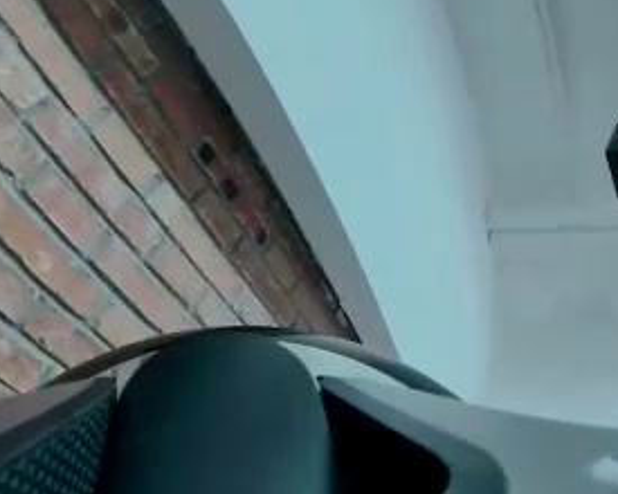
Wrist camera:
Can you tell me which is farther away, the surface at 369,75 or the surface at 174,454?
surface at 369,75

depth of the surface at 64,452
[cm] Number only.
6.7

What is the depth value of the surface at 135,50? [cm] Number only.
39.4

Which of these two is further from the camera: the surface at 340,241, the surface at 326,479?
surface at 340,241

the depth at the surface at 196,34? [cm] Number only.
40.3

